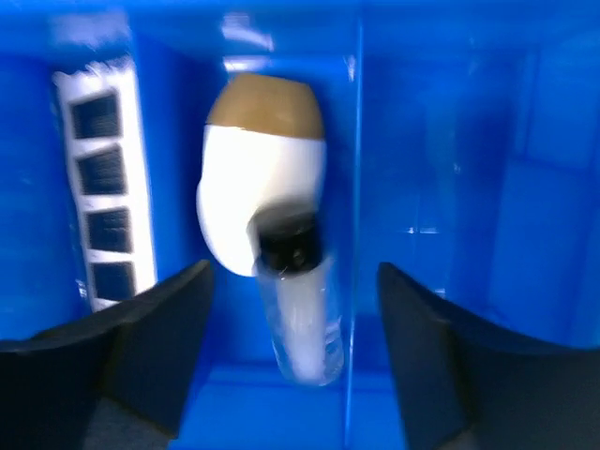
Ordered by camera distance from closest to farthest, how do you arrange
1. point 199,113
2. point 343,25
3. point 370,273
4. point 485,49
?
1. point 343,25
2. point 485,49
3. point 199,113
4. point 370,273

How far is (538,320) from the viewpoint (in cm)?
15.8

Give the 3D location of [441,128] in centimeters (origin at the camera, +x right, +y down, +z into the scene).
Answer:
(6.7, -4.7, 18.5)

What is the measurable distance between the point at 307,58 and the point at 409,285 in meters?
0.12

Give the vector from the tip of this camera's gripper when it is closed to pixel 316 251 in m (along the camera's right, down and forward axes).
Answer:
(0.009, -0.006, 0.017)

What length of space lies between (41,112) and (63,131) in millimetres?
12

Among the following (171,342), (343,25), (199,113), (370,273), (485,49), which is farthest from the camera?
(370,273)

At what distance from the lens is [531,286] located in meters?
0.17

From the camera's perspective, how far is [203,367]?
209mm

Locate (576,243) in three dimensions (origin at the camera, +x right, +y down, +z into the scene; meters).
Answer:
(0.100, 0.008, 0.136)

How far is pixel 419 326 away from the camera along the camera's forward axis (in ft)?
0.31

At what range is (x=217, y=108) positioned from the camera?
164 mm

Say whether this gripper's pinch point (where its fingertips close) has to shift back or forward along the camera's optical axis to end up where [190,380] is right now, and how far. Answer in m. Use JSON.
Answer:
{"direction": "back", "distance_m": 0.023}

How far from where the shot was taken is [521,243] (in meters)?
0.17

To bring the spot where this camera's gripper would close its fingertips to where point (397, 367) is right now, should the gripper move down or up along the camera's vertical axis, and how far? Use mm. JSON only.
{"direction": "down", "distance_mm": 28}

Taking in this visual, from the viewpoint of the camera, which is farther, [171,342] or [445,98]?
[445,98]

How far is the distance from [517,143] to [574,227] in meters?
0.06

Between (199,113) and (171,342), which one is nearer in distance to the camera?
(171,342)

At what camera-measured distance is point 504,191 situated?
0.617ft

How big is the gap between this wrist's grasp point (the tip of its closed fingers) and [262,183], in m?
0.04

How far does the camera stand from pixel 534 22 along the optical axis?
123 millimetres

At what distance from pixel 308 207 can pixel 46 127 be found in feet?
0.47

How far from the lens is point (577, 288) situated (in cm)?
13.5

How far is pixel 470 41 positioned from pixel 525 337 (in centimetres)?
12.3

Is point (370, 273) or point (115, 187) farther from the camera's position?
point (370, 273)

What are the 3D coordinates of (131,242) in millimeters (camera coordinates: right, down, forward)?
(-90, 10, 187)

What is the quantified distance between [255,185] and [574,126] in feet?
0.42
